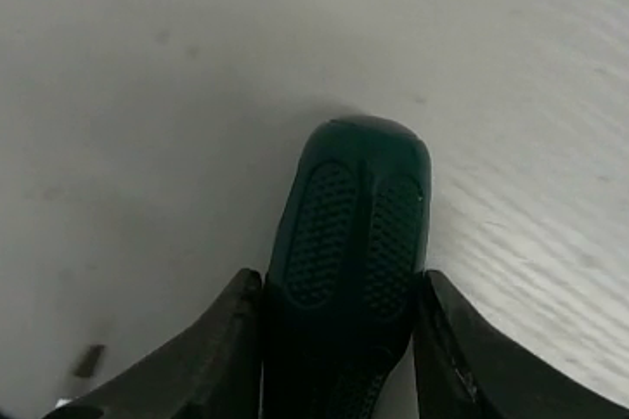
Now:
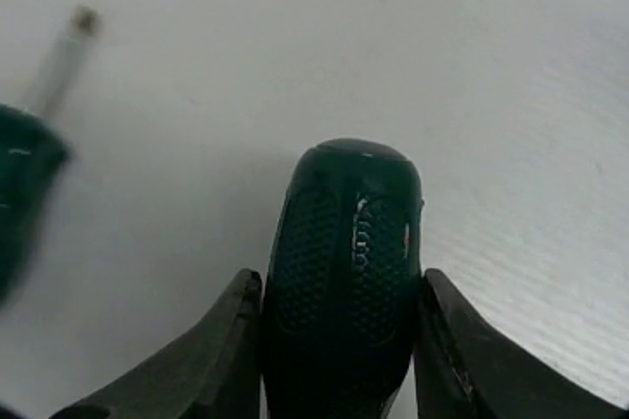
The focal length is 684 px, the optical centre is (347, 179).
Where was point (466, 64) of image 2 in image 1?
out of view
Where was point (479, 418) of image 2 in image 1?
on the gripper
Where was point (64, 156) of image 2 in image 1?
out of view
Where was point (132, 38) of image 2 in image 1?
hidden
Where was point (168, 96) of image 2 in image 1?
out of view
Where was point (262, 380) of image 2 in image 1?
on the gripper
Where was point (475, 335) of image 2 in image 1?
on the gripper
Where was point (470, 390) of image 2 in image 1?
on the gripper
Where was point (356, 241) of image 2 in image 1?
moved
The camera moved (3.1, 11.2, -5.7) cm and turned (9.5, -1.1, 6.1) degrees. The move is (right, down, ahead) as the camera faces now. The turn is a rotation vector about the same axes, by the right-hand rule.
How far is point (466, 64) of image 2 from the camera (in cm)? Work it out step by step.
Same point in image 1: out of view, so can't triangulate
Estimated depth ≈ 19.1 cm
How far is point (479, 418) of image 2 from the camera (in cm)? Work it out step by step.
Same point in image 1: it moves with the camera, so can't triangulate
Estimated depth ≈ 7.6 cm
